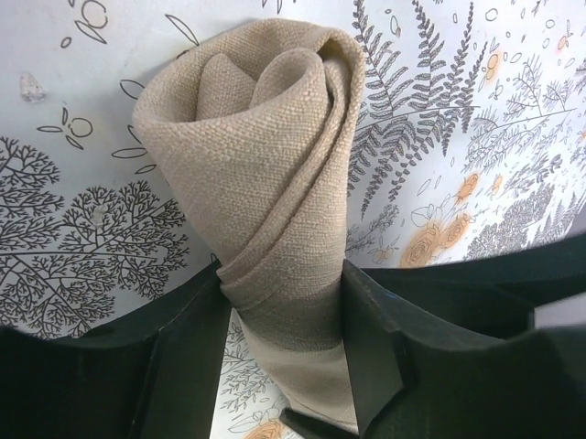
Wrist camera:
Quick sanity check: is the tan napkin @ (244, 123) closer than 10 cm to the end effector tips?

yes

